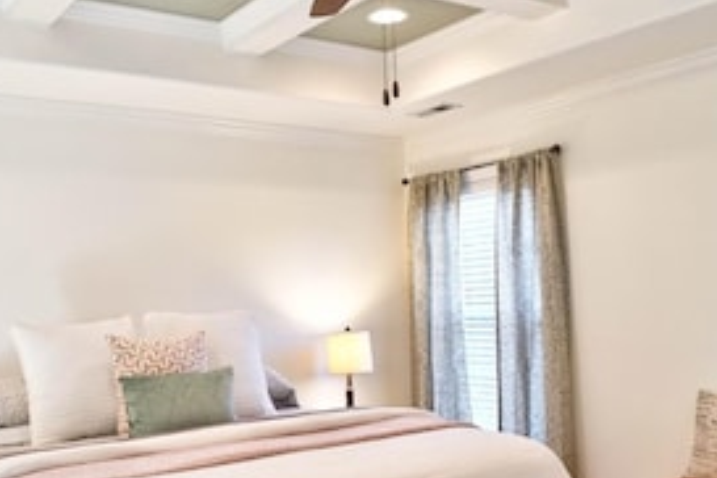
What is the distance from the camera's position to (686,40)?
3661 mm

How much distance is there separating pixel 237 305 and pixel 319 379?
697 mm

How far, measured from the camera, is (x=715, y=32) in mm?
3571

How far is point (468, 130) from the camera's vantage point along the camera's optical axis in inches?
199

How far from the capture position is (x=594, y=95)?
4355 millimetres

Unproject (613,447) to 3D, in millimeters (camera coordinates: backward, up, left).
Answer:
(-4233, -1036, -1250)

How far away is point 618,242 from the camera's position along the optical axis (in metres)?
4.26

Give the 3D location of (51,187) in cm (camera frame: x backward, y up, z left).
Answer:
(-414, 25, 151)

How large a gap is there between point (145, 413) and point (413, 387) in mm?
2464

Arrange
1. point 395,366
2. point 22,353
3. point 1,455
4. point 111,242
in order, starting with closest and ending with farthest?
point 1,455, point 22,353, point 111,242, point 395,366

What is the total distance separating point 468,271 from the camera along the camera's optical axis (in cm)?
501

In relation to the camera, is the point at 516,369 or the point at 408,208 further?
the point at 408,208

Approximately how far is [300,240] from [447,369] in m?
1.15

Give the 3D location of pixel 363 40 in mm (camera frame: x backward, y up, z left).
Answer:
(-4380, 995, -19)

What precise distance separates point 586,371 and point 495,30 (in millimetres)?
1752

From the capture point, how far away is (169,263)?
4.47 meters

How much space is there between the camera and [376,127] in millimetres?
5091

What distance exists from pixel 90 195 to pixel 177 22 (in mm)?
996

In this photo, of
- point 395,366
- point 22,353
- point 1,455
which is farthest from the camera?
point 395,366

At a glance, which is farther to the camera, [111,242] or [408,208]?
[408,208]

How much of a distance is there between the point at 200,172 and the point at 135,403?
171 centimetres

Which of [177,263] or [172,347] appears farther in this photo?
[177,263]

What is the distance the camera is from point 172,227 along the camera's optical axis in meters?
4.50
